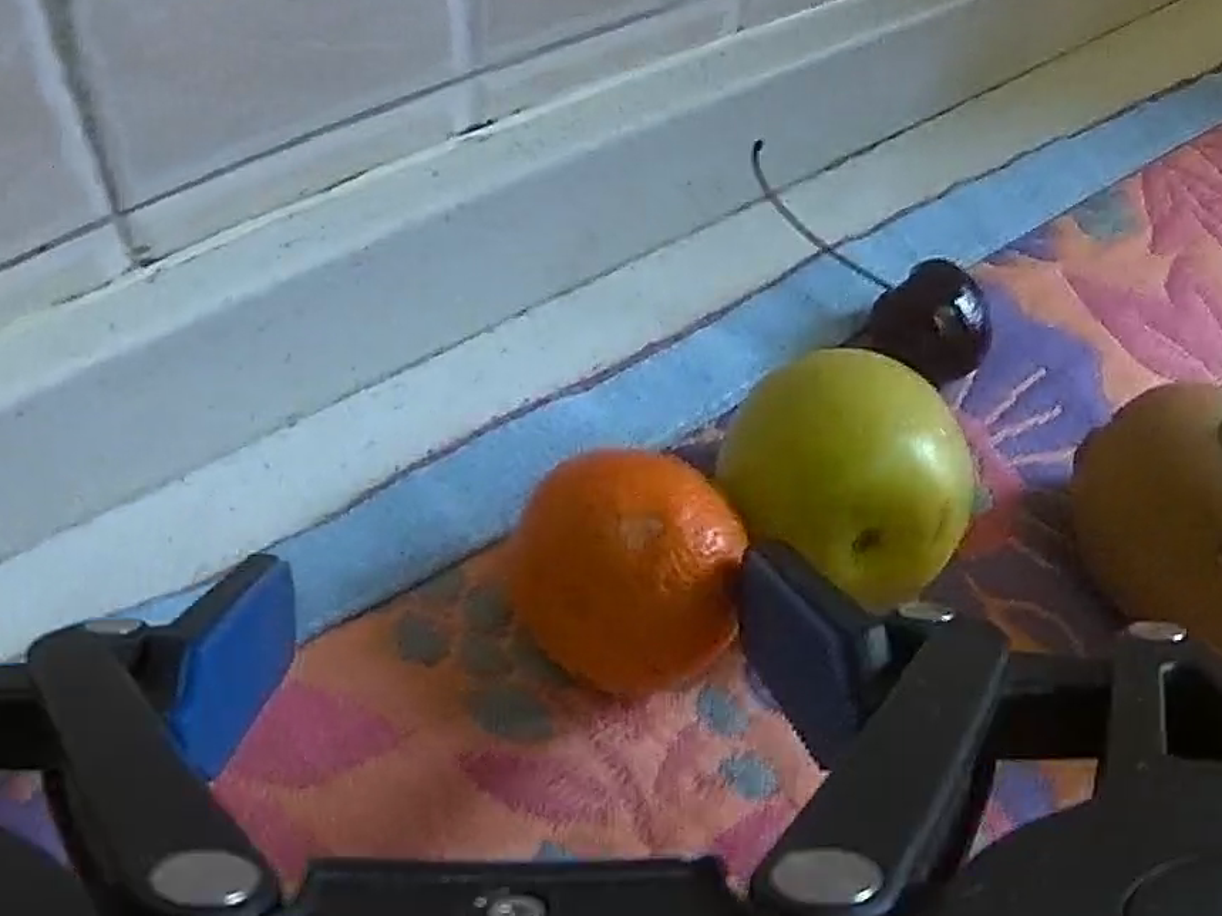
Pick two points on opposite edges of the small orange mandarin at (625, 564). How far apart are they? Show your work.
Actual span ≈ 4.0 cm
Edges: (610, 691), (639, 451)
Span in the image = √((639 - 610)² + (691 - 451)²) = 242 px
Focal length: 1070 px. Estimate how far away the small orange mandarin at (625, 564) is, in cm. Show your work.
Depth = focal length · actual span / span in the image = 1070 · 4.0 / 242 = 17.7 cm
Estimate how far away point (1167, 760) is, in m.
0.06
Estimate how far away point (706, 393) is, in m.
0.22
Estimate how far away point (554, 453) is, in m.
0.21
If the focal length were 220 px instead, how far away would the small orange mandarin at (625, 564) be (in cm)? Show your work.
Depth = focal length · actual span / span in the image = 220 · 4.0 / 242 = 3.6 cm
